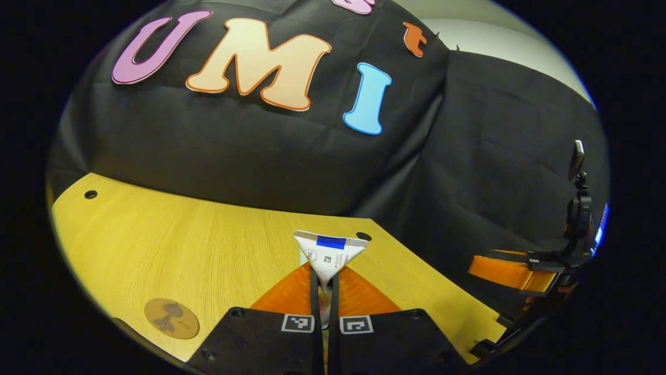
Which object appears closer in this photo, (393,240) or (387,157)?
(393,240)

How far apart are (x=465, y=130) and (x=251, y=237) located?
0.852 m

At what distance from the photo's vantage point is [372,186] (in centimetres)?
72.3

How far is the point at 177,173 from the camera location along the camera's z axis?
39.0cm

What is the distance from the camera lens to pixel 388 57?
0.522m

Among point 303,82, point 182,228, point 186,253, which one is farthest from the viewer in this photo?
point 303,82

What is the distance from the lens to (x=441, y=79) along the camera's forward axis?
67.0cm

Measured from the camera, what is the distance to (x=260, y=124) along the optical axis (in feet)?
1.493

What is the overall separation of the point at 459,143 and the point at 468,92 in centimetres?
28.1

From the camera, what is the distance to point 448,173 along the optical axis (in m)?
0.675

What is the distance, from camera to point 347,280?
11.1 centimetres

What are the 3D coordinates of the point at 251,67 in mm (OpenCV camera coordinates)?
(-211, -359, 372)

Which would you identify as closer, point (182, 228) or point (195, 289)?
point (195, 289)

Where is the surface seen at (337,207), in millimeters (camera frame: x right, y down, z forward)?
(17, 84, 690)

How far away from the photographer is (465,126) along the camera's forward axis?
1.972ft

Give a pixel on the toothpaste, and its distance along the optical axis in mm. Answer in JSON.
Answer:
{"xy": [329, 255], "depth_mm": 122}

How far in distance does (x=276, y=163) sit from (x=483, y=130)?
2.511 ft

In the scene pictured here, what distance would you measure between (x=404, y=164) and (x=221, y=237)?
2.330 feet
